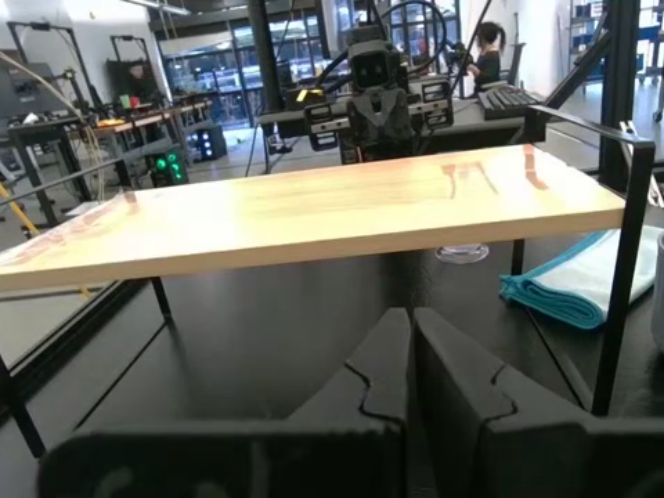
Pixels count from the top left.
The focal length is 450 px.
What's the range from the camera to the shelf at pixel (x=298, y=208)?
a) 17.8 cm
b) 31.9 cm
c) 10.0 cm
b
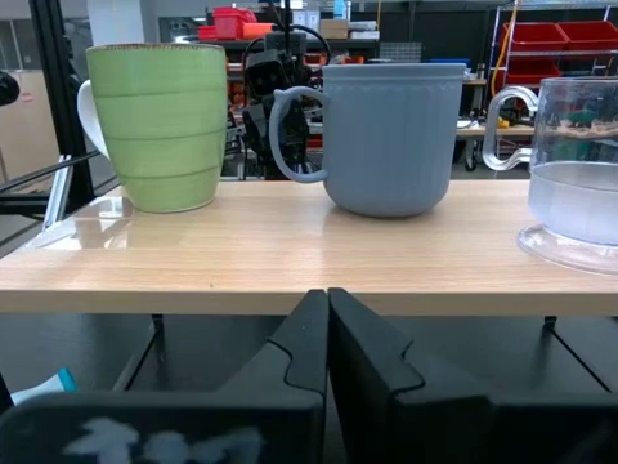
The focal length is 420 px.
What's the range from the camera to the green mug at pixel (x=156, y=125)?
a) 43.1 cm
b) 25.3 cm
b
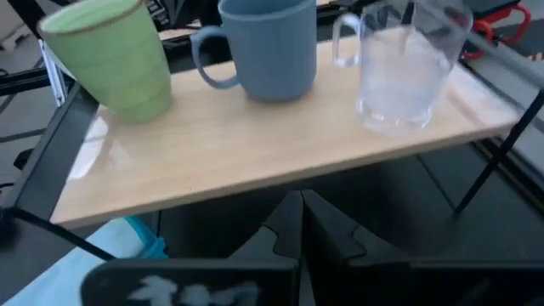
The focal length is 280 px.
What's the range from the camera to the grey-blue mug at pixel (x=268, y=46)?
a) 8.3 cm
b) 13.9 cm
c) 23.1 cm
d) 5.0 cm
c
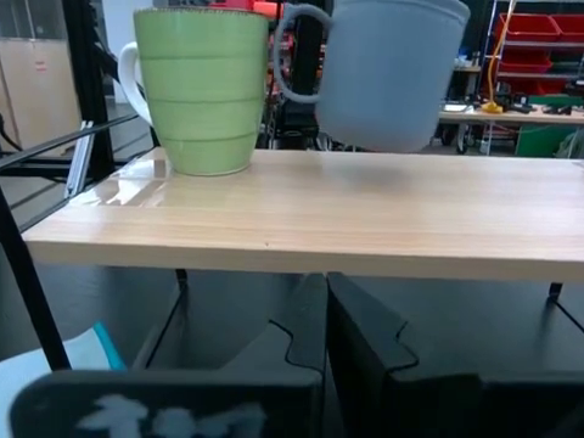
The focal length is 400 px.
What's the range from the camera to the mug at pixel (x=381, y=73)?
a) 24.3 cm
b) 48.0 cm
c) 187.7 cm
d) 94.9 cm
a
